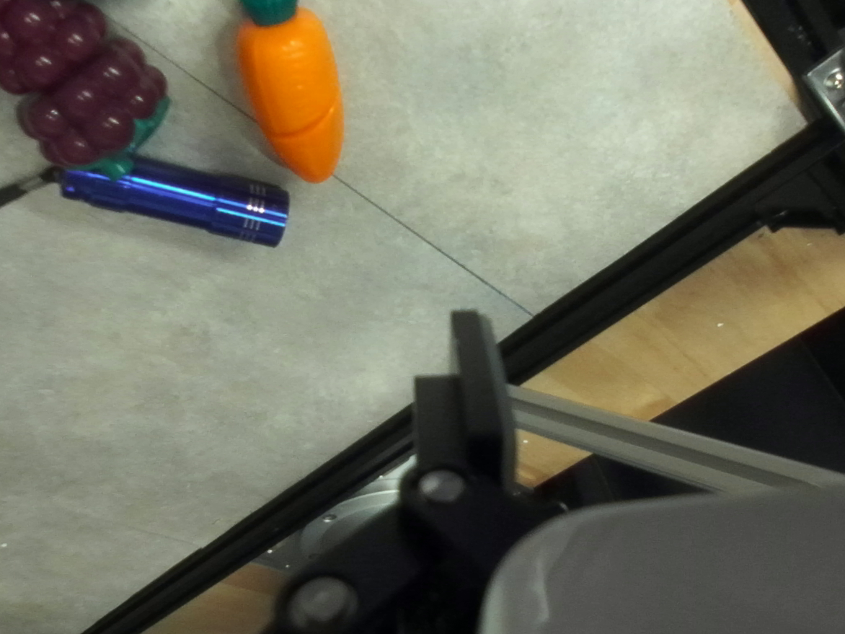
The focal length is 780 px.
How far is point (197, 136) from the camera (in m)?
0.31
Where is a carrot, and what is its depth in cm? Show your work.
Location: (288, 68)
Opposite edges: (246, 89), (335, 64)
Span in pixels = √((335 - 246)² + (89 - 64)²) = 92 px
Real span ≈ 3.2 cm
Depth = focal length · real span / span in pixels = 780 · 3.2 / 92 = 27.1 cm
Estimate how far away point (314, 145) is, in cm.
29.1
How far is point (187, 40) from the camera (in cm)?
28.4
